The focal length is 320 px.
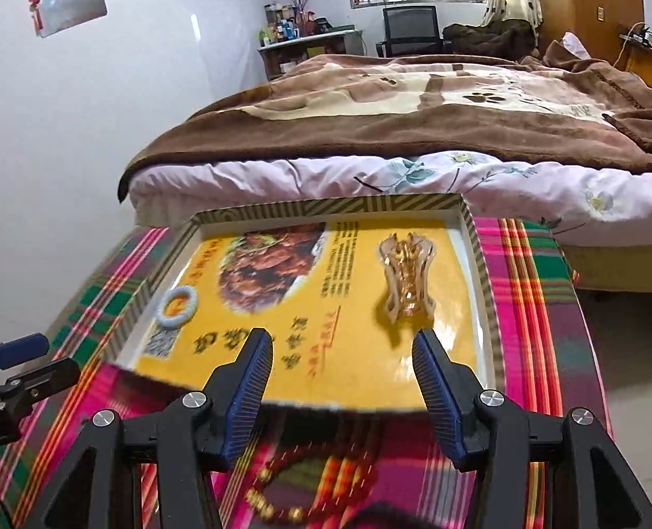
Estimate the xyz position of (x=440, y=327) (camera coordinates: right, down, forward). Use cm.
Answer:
(8.9, 5.0, 23.9)

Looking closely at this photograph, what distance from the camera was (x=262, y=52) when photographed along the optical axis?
2150 mm

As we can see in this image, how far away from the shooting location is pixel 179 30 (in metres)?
1.395

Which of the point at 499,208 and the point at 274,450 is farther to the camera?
the point at 499,208

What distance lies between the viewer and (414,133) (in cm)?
64.7

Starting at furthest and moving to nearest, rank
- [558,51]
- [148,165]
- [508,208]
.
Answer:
[558,51] → [148,165] → [508,208]

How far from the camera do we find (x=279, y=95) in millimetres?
1006

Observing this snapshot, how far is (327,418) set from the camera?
0.201 meters

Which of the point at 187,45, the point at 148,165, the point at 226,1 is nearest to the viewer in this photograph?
the point at 148,165

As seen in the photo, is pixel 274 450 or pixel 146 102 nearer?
pixel 274 450

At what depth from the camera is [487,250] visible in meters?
0.292

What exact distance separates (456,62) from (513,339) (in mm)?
1758

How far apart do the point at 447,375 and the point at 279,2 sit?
3091 millimetres

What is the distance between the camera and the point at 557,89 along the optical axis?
35.92 inches

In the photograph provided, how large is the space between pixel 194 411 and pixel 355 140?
67.3 cm

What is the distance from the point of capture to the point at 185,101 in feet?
5.256

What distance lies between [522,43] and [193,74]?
87.59 inches

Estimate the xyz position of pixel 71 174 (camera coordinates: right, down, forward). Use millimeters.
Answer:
(-1118, -381, 1046)

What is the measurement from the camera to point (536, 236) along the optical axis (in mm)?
290

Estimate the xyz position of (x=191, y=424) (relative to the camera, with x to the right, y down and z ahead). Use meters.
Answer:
(-0.033, 0.040, 0.068)

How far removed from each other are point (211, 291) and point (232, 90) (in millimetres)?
2135

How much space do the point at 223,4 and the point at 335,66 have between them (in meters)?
1.120

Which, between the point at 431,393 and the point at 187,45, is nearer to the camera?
the point at 431,393
